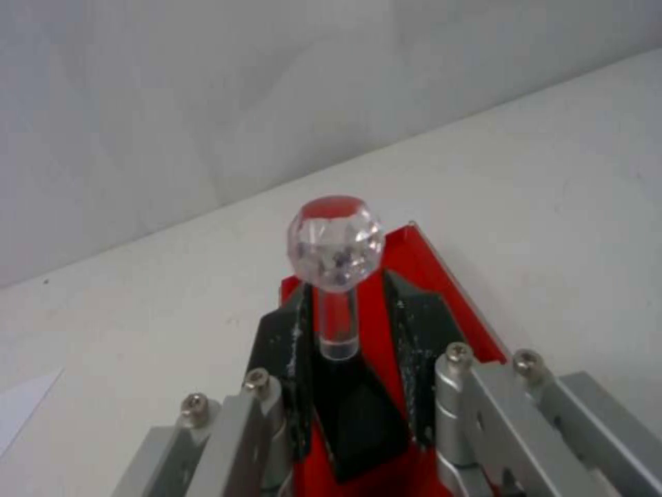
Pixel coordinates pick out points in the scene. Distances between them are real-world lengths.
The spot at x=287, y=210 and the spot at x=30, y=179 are 317 mm apart.
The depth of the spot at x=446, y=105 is 344 mm.
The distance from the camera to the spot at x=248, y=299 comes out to 238 mm.
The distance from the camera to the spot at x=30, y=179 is 389 mm.
